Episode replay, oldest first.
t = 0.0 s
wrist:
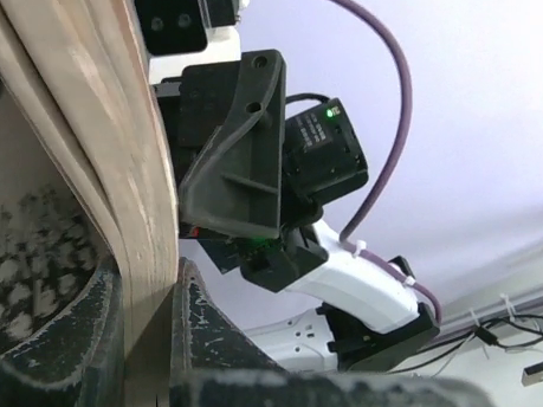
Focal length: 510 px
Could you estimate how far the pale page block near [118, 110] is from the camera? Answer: Approximately 10.9cm
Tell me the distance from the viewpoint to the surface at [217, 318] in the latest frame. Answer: Approximately 9.6cm
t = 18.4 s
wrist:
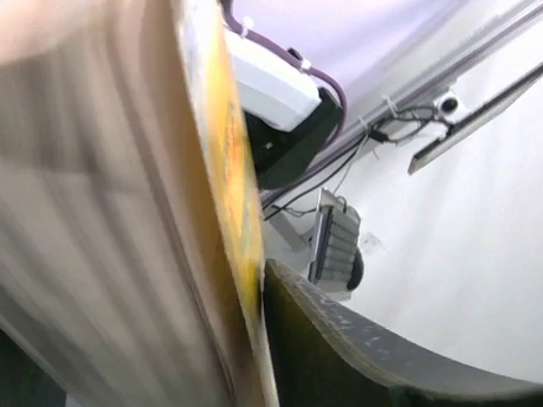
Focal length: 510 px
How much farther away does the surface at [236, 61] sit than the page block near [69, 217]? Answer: Approximately 33.7cm
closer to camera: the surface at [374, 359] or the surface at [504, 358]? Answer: The surface at [374, 359]
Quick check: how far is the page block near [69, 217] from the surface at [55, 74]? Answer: Approximately 2.5cm
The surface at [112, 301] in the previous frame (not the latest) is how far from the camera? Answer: Approximately 10.1cm
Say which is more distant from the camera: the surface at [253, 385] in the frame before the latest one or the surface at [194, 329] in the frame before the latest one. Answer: The surface at [194, 329] in the frame before the latest one
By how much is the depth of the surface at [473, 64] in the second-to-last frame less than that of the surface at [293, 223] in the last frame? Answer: 22.7cm
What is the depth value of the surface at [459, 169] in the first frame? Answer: Approximately 86.3cm
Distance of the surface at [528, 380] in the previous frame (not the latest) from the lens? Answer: Approximately 76.1cm
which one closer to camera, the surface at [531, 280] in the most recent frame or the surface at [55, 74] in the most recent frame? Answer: The surface at [55, 74] in the most recent frame
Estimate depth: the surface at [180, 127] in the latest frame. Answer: Approximately 8.2cm
